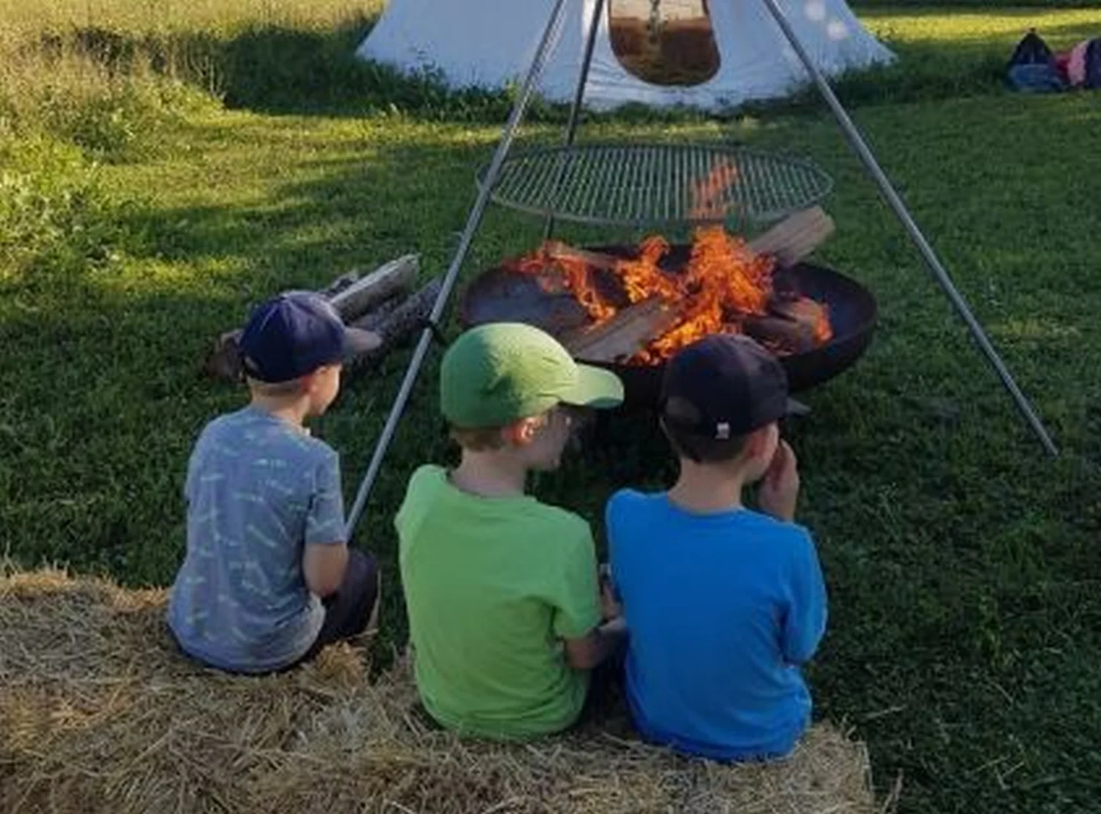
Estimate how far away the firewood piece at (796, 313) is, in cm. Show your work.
Edges: (771, 300), (829, 321)
Physical size ≈ 24.4 cm
Size in pixels = √((829 − 771)² + (321 − 300)²) = 62 px
Focal length ≈ 1450 px
Distance = focal length × physical size ÷ size in pixels = 1450 × 24.4 ÷ 62 = 570.6 cm
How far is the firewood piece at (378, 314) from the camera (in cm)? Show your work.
Edges: (354, 326), (406, 297)
Physical size ≈ 28.4 cm
Size in pixels = √((406 − 354)² + (326 − 297)²) = 60 px
Distance = focal length × physical size ÷ size in pixels = 1450 × 28.4 ÷ 60 = 686.3 cm
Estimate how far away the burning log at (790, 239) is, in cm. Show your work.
Edges: (753, 253), (823, 208)
Physical size ≈ 35.1 cm
Size in pixels = √((823 − 753)² + (253 − 208)²) = 83 px
Distance = focal length × physical size ÷ size in pixels = 1450 × 35.1 ÷ 83 = 613.2 cm
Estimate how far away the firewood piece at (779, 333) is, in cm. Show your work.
Edges: (742, 330), (816, 342)
Physical size ≈ 28.8 cm
Size in pixels = √((816 − 742)² + (342 − 330)²) = 75 px
Distance = focal length × physical size ÷ size in pixels = 1450 × 28.8 ÷ 75 = 556.8 cm
